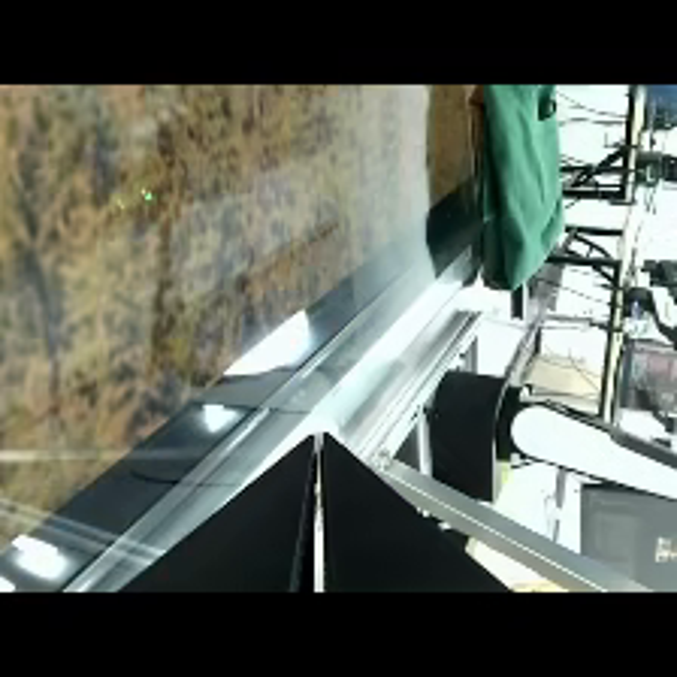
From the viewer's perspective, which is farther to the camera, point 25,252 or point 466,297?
point 466,297

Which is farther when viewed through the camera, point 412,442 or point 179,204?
point 412,442

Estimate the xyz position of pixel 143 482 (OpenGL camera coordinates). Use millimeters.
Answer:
(-97, -74, -409)

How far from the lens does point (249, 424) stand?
499 millimetres

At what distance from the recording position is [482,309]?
988 millimetres

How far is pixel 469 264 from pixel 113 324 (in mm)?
632

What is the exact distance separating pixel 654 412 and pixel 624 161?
1.224 m

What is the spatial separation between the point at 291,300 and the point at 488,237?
44.0 centimetres

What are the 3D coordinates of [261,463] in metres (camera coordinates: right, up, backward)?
(-0.038, -0.081, -0.517)

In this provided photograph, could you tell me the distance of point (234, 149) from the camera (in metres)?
0.435

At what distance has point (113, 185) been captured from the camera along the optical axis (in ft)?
1.154

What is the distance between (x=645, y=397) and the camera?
3.131m

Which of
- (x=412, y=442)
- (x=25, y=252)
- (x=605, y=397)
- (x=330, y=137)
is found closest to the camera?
(x=25, y=252)

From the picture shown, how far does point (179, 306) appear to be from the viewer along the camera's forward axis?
0.412 meters

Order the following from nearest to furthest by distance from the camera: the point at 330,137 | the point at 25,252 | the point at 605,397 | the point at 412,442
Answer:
the point at 25,252, the point at 330,137, the point at 412,442, the point at 605,397

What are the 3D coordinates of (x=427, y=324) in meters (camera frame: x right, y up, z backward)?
(0.126, 0.029, -0.819)

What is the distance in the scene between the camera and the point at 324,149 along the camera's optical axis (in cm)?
53.5

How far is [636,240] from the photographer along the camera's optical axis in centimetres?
271.2

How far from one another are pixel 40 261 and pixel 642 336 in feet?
9.849

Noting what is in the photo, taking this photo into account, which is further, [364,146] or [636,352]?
[636,352]

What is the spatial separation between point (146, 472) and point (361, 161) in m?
0.319

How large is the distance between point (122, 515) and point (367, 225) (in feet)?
1.113

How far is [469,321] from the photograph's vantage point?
0.921 metres
